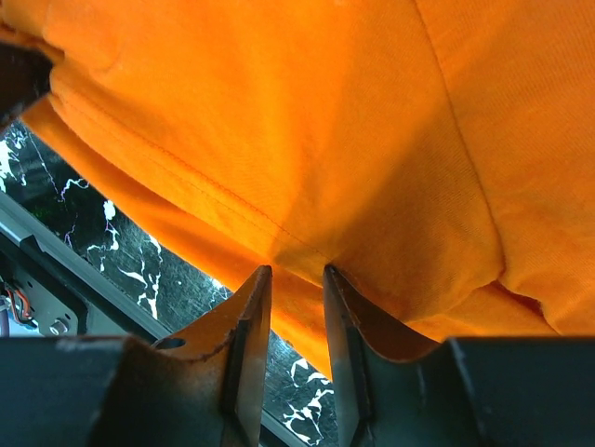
Measured from the camera, the closer of pixel x=557, y=246 and pixel x=30, y=96 is pixel x=557, y=246.
The depth of pixel x=246, y=165 is 5.3 inches.
The estimated depth of pixel x=443, y=327 from the camera is 5.1 inches.
Of pixel x=543, y=219 and pixel x=169, y=226, the camera is closer to pixel x=543, y=219.
In this image, the depth of pixel x=350, y=49 is roughly 4.0 inches.
